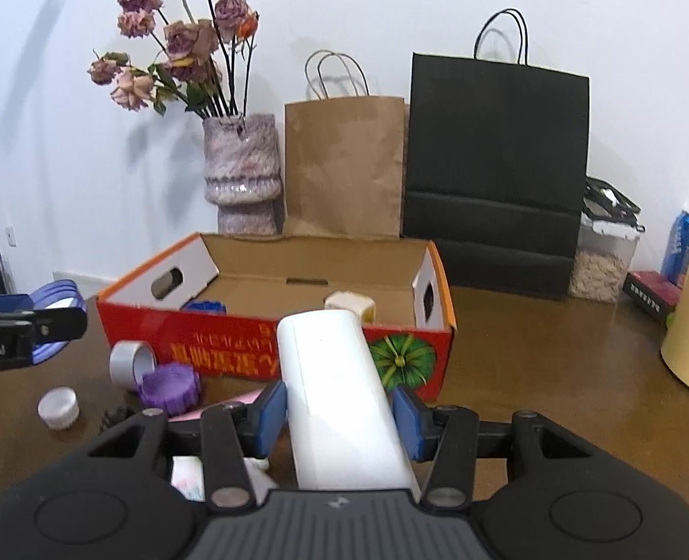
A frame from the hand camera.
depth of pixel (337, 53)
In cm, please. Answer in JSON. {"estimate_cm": 51.3}
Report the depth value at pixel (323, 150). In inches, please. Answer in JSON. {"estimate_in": 22.1}
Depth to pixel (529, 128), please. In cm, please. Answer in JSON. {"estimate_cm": 41.1}
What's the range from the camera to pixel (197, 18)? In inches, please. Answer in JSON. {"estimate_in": 22.5}
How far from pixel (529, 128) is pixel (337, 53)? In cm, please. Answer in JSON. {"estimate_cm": 31.8}
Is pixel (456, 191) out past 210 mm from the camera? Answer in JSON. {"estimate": true}
